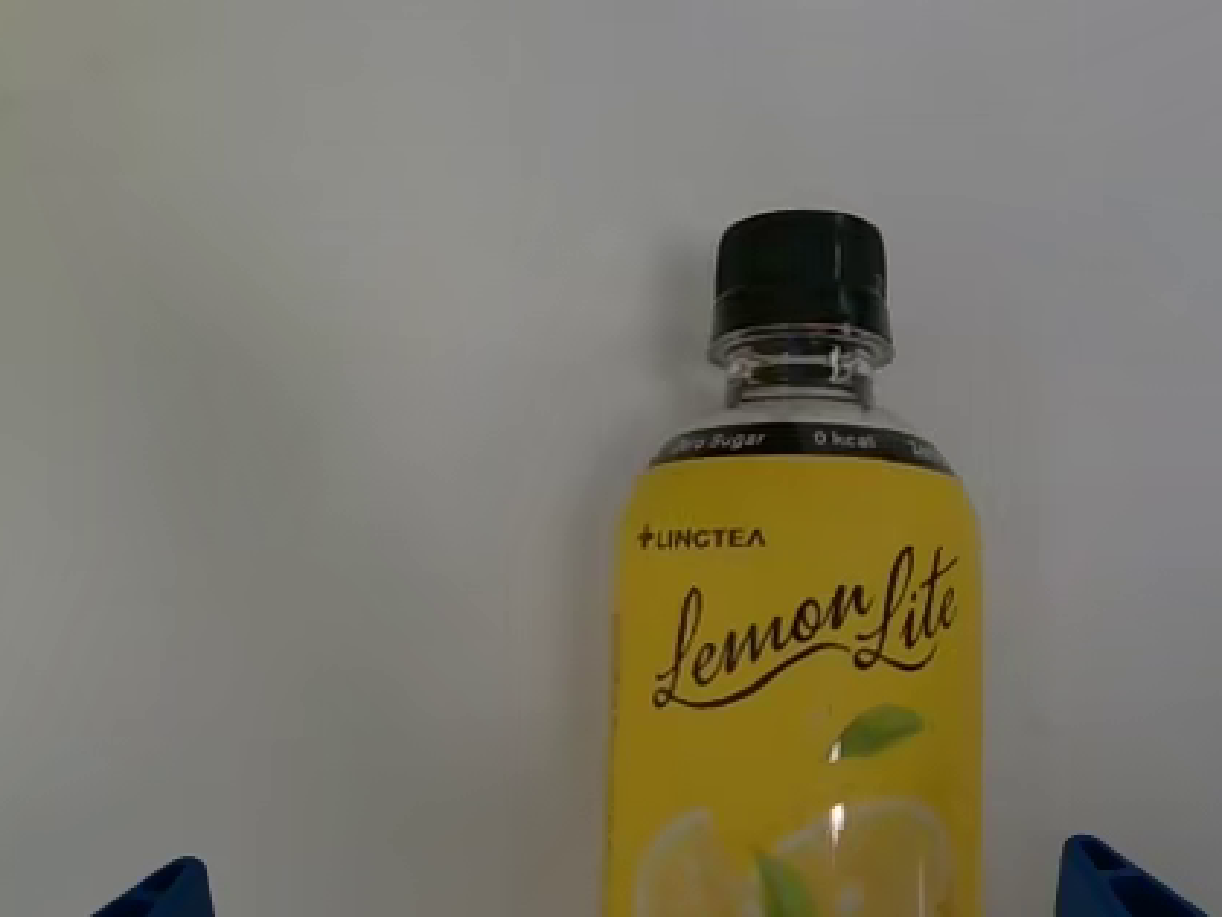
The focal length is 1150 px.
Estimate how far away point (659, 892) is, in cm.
17.4
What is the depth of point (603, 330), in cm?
23.7
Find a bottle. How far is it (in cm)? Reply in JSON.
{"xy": [798, 898], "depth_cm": 16.6}
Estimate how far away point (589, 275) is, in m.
0.238
